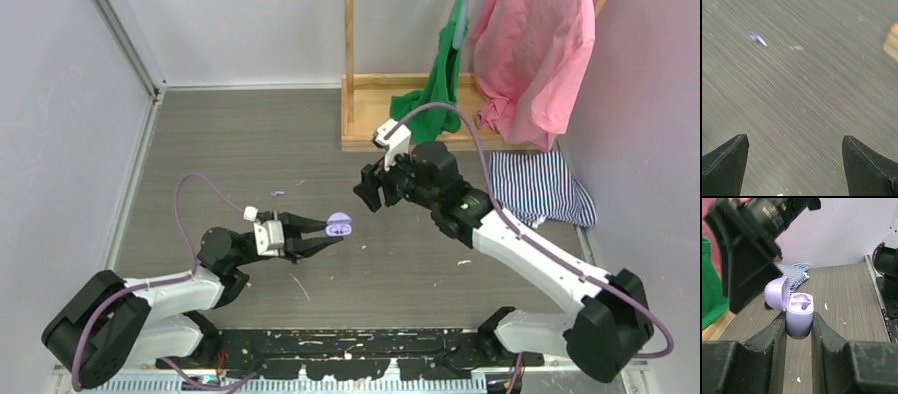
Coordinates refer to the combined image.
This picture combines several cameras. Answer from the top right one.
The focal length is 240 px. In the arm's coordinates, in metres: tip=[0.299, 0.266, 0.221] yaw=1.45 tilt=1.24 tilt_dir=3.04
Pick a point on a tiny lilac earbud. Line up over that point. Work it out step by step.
Tiny lilac earbud: at (758, 39)
Spot straight below the gripper: (806, 175)
Gap right in the picture ≈ -0.079 m
Gap up in the picture ≈ 0.230 m
Picture right, in the arm's axes = (cos(yaw), sin(yaw)) = (cos(1.45), sin(1.45)) = (0.121, 0.993)
Picture up, in the arm's axes = (-sin(yaw), cos(yaw)) = (-0.993, 0.121)
Move = gap right × picture right + gap up × picture up = -0.079 × (0.121, 0.993) + 0.230 × (-0.993, 0.121) = (-0.238, -0.051) m
Goal = tip + move = (0.299, 0.266) + (-0.238, -0.051) = (0.061, 0.215) m
Distance to move = √((-0.238)² + (-0.051)²) = 0.243 m
Already lined up (within 0.02 m)? 0.243 ≥ 0.02, so no
